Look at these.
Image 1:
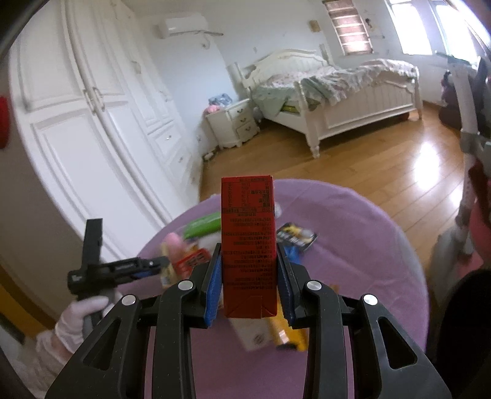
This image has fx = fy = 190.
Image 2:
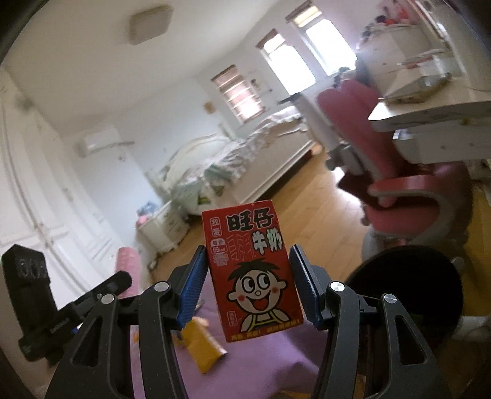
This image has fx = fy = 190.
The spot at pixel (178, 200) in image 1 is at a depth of 1.22 m.
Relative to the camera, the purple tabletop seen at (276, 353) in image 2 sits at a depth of 0.22 m.
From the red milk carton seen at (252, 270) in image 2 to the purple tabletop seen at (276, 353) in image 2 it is 0.22 m.
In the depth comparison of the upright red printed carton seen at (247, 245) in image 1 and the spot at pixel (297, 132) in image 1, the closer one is the upright red printed carton seen at (247, 245) in image 1.
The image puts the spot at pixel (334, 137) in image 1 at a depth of 1.87 m.
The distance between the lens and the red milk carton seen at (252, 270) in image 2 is 0.11 m.
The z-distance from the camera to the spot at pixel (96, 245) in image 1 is 0.21 m.
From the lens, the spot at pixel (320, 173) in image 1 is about 1.45 m away.
